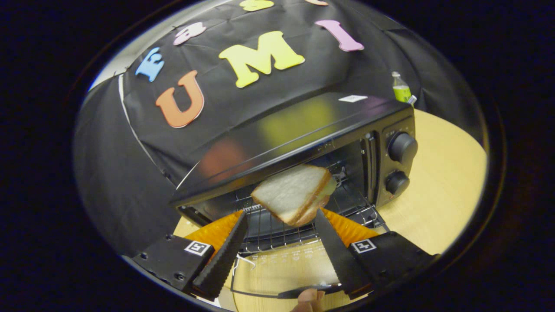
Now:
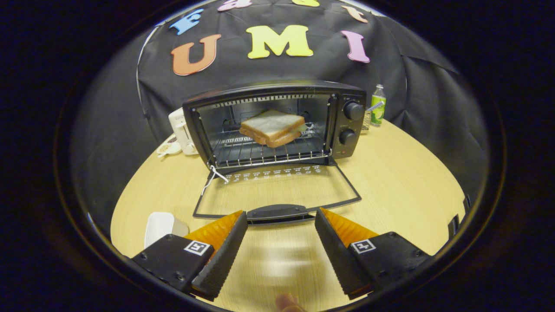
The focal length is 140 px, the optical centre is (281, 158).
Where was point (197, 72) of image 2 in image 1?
[193, 120]
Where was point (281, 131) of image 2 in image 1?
[303, 205]
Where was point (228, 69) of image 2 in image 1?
[224, 108]
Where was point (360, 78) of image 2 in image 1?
[367, 68]
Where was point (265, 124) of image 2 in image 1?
[279, 195]
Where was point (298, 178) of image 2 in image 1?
hidden
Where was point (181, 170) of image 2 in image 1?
hidden
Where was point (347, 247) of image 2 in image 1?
on the gripper
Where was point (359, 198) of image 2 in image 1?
hidden
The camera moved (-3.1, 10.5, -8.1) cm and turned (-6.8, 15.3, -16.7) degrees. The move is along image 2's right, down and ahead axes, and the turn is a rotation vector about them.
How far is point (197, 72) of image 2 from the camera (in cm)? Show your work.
In image 1: (193, 120)
Lens distortion: too large to triangulate
Depth by eye ≈ 48.0 cm
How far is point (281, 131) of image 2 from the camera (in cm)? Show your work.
In image 1: (303, 205)
Lens distortion: too large to triangulate
Depth by eye ≈ 25.9 cm
